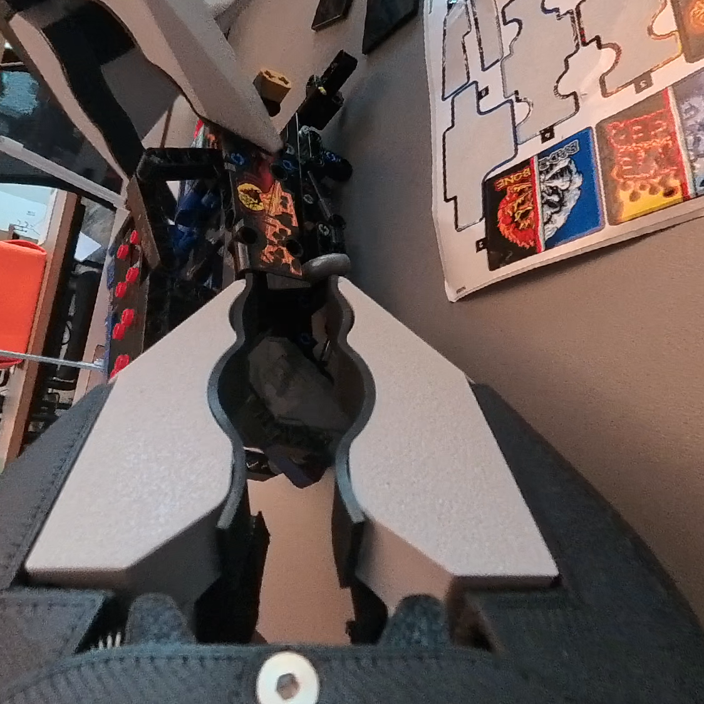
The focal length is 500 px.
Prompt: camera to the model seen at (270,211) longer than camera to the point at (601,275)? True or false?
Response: True

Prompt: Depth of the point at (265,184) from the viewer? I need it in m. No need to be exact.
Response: 0.17 m

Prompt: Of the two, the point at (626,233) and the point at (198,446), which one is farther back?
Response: The point at (626,233)

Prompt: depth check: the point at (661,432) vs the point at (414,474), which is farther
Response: The point at (661,432)

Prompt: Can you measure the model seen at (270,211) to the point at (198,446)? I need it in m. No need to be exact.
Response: 0.10 m

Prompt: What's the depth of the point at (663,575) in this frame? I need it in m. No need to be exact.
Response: 0.07 m

